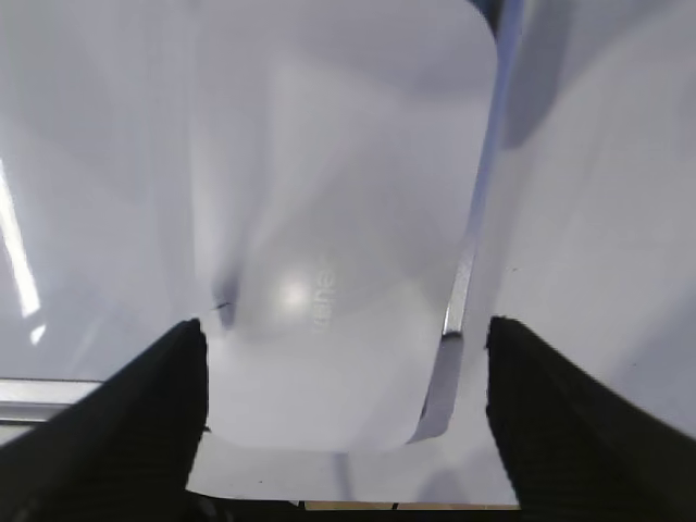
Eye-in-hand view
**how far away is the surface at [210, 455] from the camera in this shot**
Close to 21.9 centimetres.

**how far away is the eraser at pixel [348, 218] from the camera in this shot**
Close to 12.1 centimetres.

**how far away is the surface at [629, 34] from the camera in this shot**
Close to 14.0 centimetres.

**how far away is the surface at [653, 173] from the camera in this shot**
Close to 15.9 centimetres.

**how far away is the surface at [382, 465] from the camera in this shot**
Close to 22.3 centimetres.

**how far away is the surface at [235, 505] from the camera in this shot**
Close to 23.5 centimetres.

